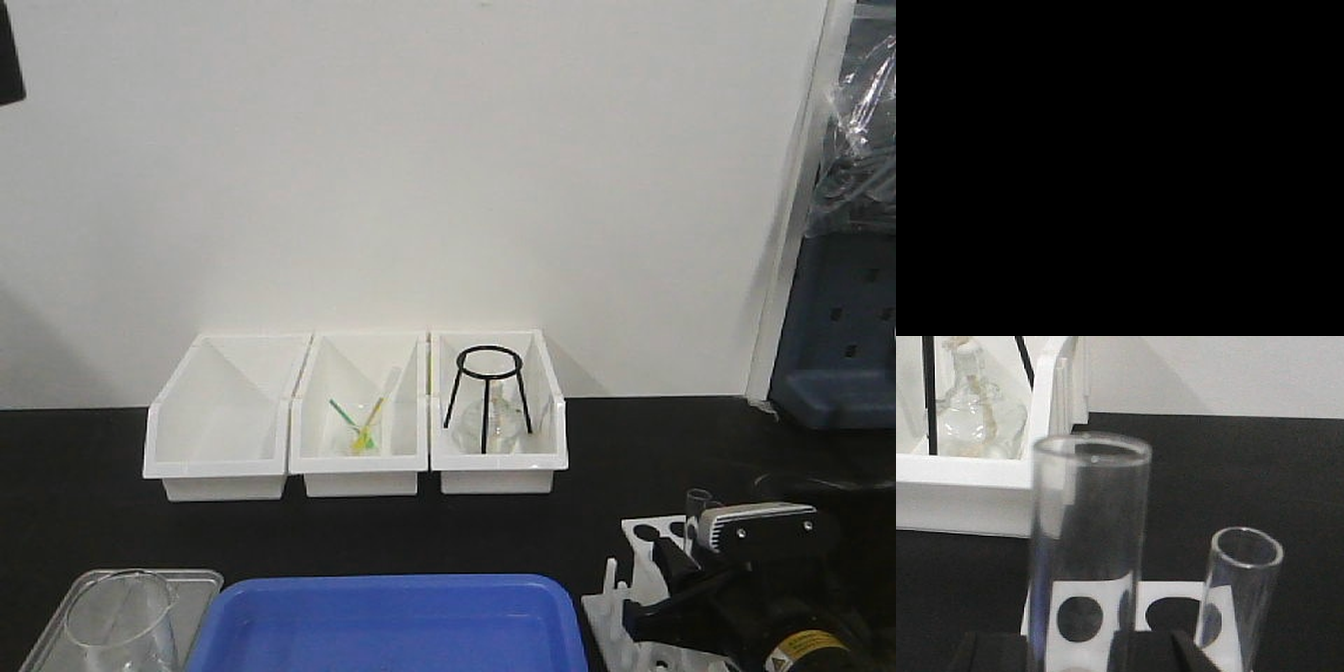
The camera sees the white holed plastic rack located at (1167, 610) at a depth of 334 mm.
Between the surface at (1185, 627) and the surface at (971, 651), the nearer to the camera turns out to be the surface at (971, 651).
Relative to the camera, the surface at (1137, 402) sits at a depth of 565 mm.
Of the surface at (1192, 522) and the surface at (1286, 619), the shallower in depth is the surface at (1286, 619).
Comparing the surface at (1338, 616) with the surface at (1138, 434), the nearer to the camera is the surface at (1338, 616).
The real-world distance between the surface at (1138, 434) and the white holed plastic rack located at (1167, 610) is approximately 235 mm.
